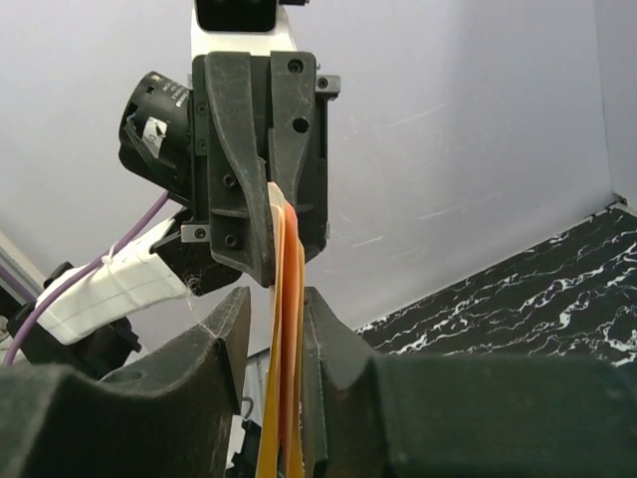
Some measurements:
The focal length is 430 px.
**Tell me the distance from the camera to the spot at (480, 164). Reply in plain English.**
The range from the camera to the spot at (480, 164) is 31.2 inches.

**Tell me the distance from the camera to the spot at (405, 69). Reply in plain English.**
The z-distance from the camera to the spot at (405, 69) is 27.1 inches.

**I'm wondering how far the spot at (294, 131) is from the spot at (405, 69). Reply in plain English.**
The estimated distance from the spot at (294, 131) to the spot at (405, 69) is 21.9 inches.

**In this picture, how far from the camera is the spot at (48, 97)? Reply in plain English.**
Measured from the camera, the spot at (48, 97) is 24.1 inches away.

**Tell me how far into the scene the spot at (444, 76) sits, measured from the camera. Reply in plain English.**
The camera sees the spot at (444, 76) at a depth of 27.8 inches.

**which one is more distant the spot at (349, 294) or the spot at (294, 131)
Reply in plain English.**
Of the spot at (349, 294) and the spot at (294, 131), the more distant from the viewpoint is the spot at (349, 294).

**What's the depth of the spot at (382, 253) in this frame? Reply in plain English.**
From the viewpoint of this photo, the spot at (382, 253) is 33.1 inches away.

